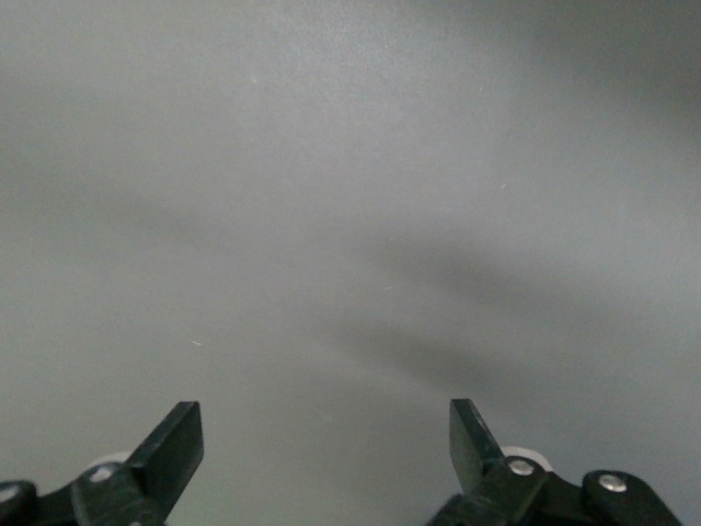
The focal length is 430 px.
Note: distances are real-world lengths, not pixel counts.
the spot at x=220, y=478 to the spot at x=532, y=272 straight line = 16.0 in
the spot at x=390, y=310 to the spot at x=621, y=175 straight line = 8.8 in
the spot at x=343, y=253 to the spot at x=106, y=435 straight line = 14.2 in
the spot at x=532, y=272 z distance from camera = 14.7 in
